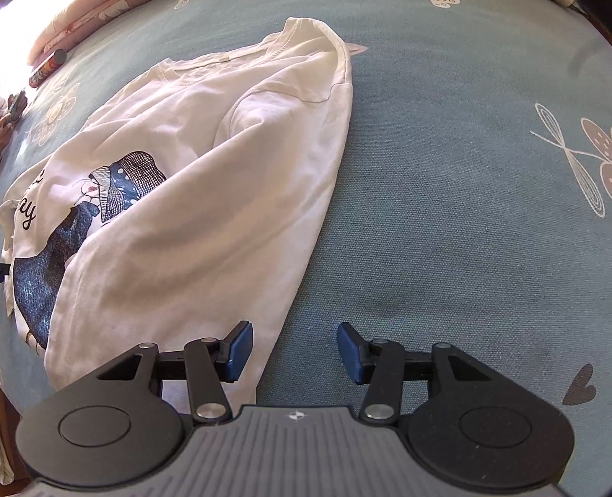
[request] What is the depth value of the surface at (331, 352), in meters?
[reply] 0.172
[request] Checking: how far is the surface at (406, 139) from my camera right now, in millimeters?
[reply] 194
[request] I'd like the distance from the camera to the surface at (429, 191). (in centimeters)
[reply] 18.1
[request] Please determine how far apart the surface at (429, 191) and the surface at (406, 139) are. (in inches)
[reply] 1.9
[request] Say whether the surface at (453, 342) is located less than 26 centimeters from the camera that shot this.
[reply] Yes.
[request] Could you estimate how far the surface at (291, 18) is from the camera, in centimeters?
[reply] 22.9
